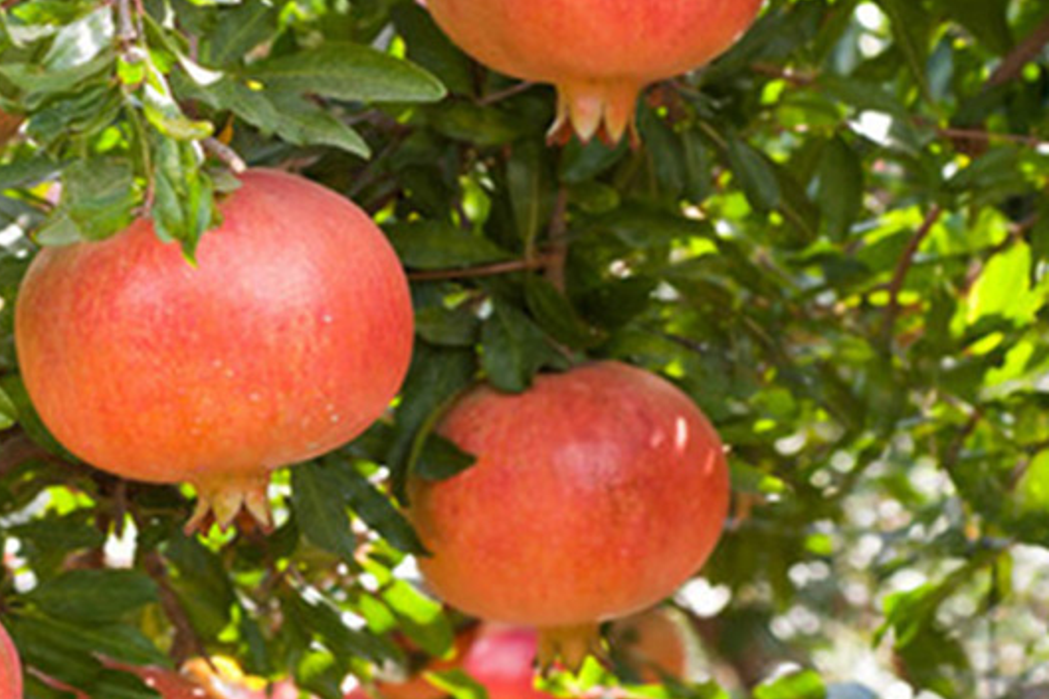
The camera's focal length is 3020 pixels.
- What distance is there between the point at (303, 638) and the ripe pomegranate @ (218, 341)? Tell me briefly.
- Around 28.1 cm, point to point.
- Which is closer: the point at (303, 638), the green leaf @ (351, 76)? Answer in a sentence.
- The green leaf @ (351, 76) is closest.
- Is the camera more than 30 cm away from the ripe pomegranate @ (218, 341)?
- yes
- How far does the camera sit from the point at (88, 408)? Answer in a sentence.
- The point at (88, 408) sits about 73.4 cm away.
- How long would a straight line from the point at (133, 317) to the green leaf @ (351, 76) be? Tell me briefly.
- 8.9 cm or so.
